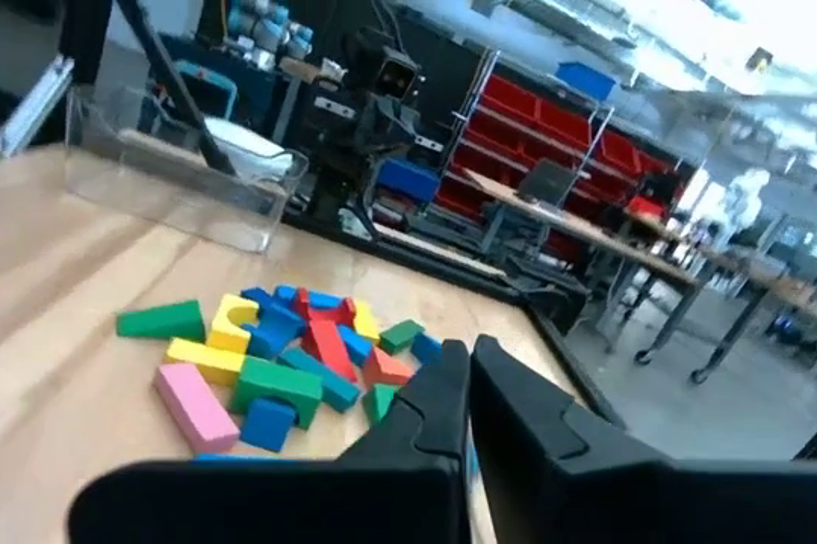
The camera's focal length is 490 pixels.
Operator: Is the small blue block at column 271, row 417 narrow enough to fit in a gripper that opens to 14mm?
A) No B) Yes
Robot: A
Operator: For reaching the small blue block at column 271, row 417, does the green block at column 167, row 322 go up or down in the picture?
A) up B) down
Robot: B
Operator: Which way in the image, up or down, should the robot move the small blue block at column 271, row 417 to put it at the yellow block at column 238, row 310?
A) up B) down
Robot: A
